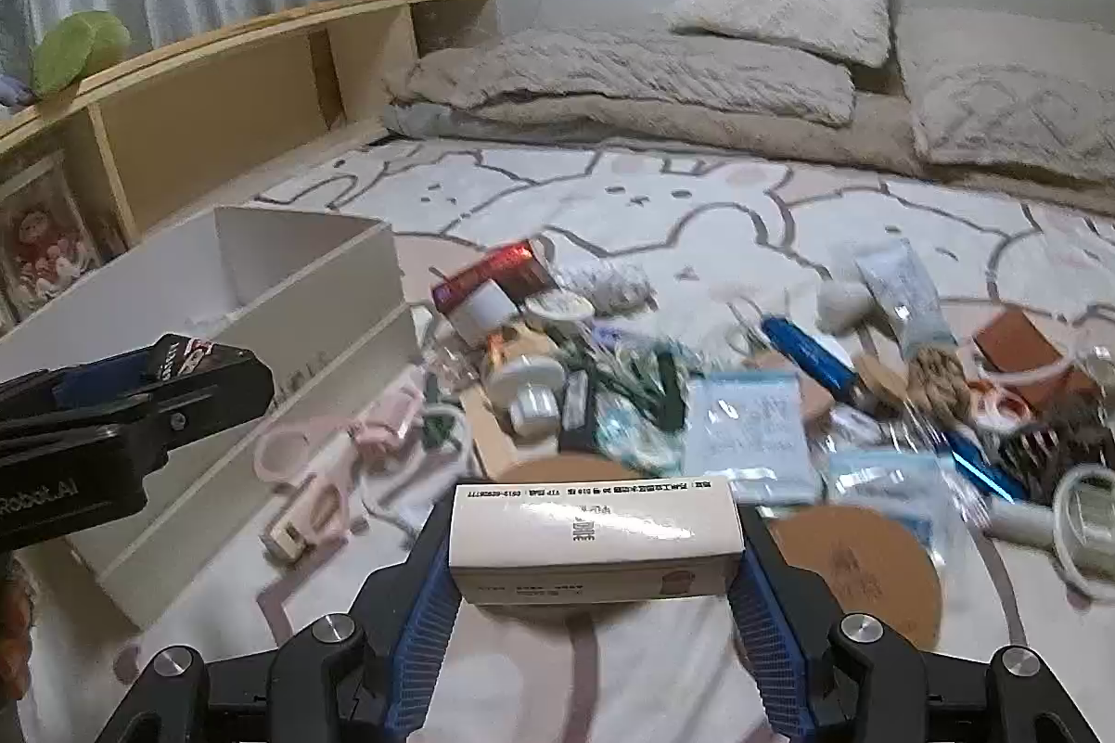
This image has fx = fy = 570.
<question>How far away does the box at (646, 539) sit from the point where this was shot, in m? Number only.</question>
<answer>0.101</answer>
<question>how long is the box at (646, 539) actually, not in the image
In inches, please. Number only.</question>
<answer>2.1</answer>
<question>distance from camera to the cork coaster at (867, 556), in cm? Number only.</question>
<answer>23.0</answer>
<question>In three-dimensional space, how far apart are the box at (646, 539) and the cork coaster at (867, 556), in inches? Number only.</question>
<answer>7.1</answer>
